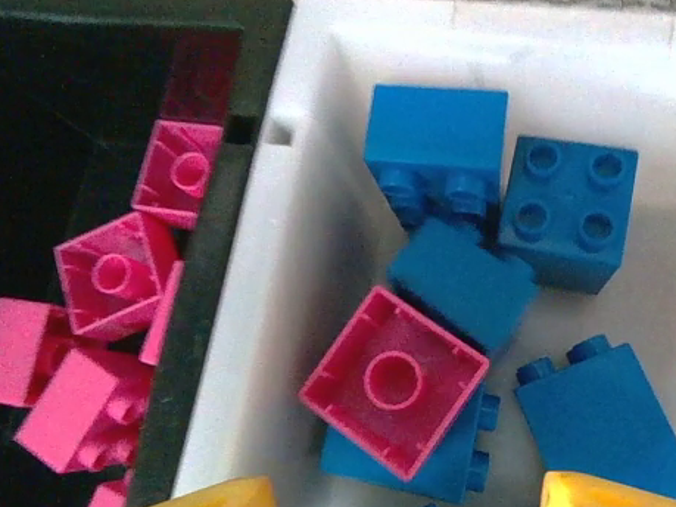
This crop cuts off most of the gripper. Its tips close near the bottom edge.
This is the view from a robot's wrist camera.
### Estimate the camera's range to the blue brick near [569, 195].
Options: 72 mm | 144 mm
144 mm

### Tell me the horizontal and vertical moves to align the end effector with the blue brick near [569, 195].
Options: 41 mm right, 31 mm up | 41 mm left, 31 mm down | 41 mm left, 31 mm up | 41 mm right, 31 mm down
41 mm right, 31 mm up

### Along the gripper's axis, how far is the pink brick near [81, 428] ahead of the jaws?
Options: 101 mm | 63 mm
63 mm

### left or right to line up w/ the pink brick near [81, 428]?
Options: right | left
left

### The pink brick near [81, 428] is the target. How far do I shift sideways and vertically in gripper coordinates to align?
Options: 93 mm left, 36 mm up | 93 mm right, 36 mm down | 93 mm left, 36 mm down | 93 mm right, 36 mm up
93 mm left, 36 mm down

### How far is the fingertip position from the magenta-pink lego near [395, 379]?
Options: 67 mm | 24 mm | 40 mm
40 mm

